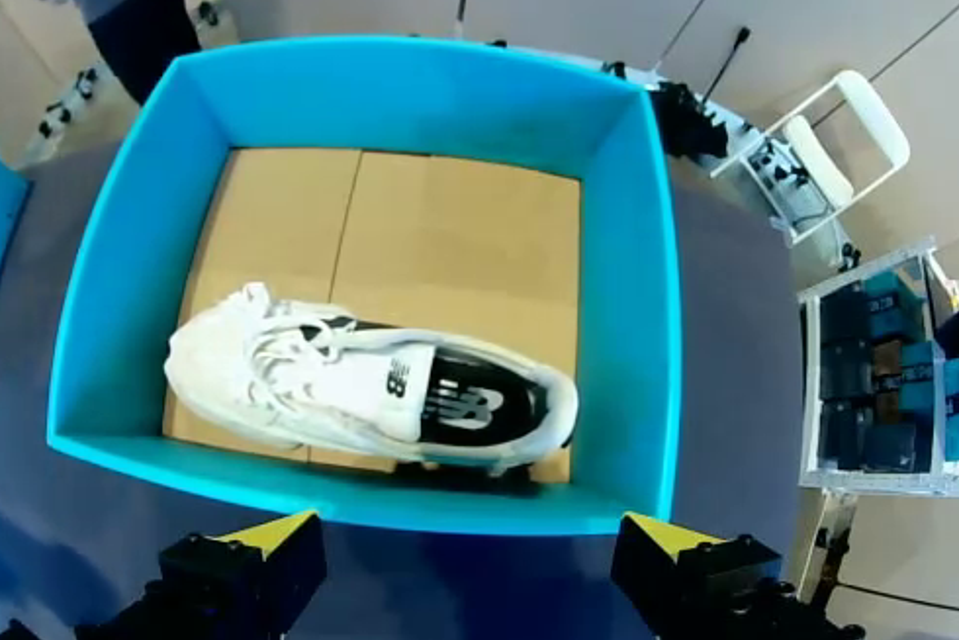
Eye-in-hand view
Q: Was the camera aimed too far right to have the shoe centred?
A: Yes
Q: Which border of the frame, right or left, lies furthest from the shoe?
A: Right
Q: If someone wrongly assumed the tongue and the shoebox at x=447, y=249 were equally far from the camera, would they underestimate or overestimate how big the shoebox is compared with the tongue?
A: Underestimate
